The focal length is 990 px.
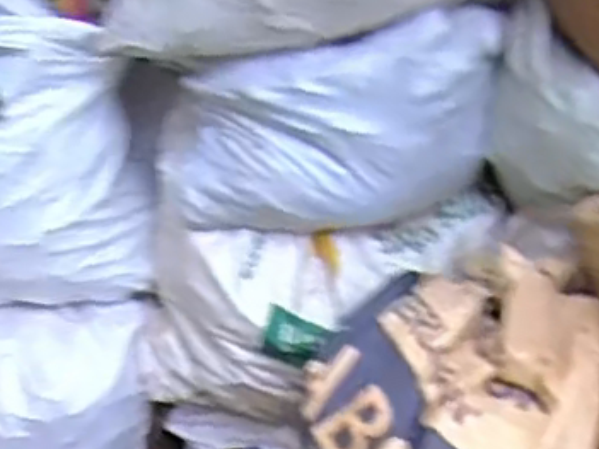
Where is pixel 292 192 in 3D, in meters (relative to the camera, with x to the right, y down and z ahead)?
(-0.007, -0.032, 0.966)

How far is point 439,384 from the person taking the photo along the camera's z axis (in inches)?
34.35

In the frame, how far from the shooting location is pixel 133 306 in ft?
3.736

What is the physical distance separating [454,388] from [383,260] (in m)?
0.202

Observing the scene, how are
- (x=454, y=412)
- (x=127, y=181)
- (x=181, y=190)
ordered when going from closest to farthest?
(x=454, y=412) < (x=181, y=190) < (x=127, y=181)

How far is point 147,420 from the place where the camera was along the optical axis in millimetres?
1164

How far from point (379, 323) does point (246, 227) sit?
0.180 meters

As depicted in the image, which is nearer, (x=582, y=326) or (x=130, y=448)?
(x=582, y=326)

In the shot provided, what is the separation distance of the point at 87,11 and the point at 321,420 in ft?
1.582

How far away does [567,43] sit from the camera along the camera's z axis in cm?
95.3

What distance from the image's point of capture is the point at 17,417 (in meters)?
1.050

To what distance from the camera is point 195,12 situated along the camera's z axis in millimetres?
920

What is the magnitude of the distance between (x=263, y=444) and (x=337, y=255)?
25.5 cm

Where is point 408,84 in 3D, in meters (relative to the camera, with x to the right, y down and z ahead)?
(0.098, -0.126, 0.894)

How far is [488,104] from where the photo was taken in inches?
40.05

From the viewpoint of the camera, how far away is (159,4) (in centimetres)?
93.4

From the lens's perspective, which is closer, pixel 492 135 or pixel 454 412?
pixel 454 412

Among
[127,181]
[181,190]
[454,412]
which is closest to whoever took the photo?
[454,412]

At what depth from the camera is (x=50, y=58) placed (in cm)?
97.7

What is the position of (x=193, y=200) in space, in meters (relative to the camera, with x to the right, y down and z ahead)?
(-0.106, -0.024, 0.996)

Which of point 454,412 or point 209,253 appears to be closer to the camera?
point 454,412

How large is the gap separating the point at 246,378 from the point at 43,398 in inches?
8.61

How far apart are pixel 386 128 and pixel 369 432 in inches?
10.86
